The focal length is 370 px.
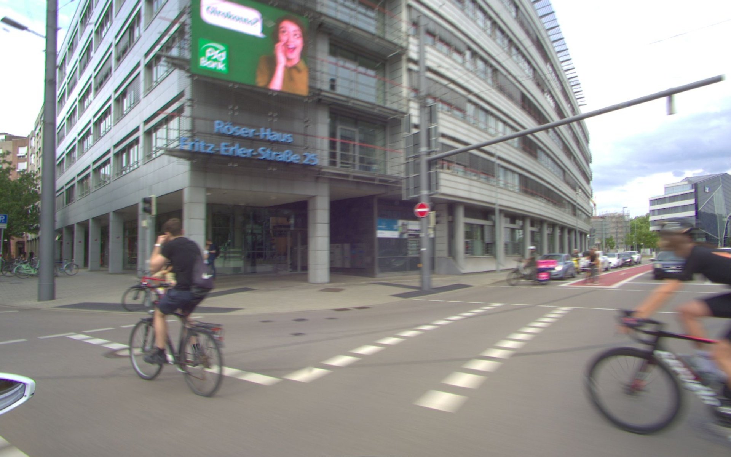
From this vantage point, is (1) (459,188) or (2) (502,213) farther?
(2) (502,213)

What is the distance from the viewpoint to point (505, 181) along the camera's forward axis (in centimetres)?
2634

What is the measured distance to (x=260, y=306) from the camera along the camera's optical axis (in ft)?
37.4

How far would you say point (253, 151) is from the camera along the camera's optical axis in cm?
1419

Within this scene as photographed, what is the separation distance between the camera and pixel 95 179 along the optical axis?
27119 mm

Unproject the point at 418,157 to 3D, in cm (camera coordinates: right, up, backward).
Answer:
(238, 343, -1699)

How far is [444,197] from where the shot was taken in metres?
21.0

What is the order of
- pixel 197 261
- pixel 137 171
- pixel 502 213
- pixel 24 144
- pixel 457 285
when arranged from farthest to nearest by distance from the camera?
1. pixel 24 144
2. pixel 502 213
3. pixel 137 171
4. pixel 457 285
5. pixel 197 261

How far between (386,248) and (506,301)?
9.26 m

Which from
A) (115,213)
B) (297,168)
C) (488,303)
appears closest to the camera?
(488,303)

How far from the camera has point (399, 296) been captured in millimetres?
13769

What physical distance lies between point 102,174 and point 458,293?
25.8 metres

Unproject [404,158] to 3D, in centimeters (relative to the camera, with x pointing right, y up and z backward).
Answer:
(184, 351, -1781)

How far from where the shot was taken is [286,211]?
2350 centimetres

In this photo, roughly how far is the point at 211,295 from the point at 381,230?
1700 centimetres

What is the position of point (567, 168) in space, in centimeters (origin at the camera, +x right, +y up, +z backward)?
(2410, 778, -4482)

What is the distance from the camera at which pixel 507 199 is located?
26836mm

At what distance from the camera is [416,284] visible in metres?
17.8

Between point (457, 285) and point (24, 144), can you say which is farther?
point (24, 144)

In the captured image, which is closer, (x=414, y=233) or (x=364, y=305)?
(x=364, y=305)

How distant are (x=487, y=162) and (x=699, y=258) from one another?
23236 millimetres

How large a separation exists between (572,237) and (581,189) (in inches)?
378

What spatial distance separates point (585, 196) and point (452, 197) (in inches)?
1915
